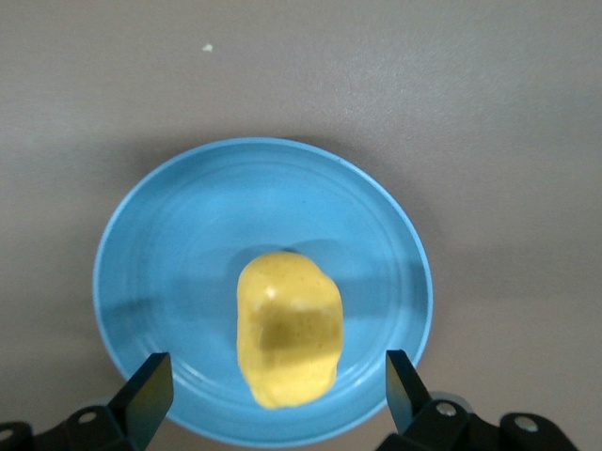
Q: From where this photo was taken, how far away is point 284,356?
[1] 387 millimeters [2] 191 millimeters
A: 2
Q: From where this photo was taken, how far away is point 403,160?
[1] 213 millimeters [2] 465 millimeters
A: 1
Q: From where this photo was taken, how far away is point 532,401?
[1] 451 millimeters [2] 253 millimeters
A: 2
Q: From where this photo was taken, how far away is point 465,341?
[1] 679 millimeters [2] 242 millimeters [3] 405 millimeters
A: 2
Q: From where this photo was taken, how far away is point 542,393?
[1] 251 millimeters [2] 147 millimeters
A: 1
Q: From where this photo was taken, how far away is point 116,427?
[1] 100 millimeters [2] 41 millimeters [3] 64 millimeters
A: 1
